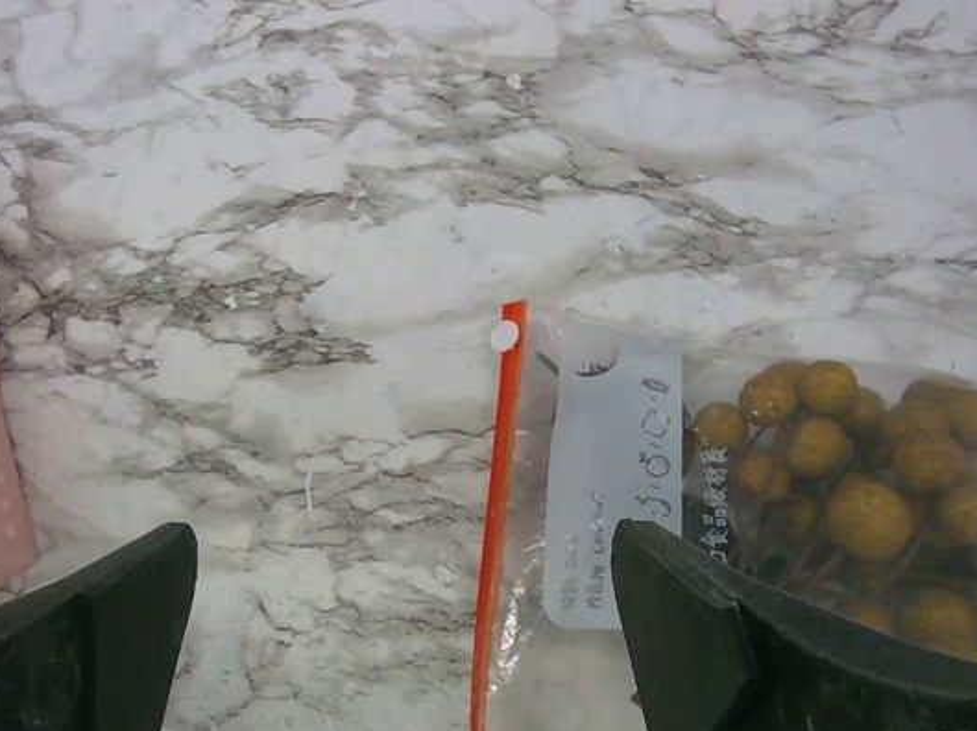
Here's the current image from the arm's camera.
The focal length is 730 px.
Query: If I nudge the orange-red zip strip horizontally to decrease its separation from the gripper, does it move left or right?
Result: Left.
Query: Coming at the orange-red zip strip from the side opposite the gripper: is that from the left or right in the image?
Result: Right.
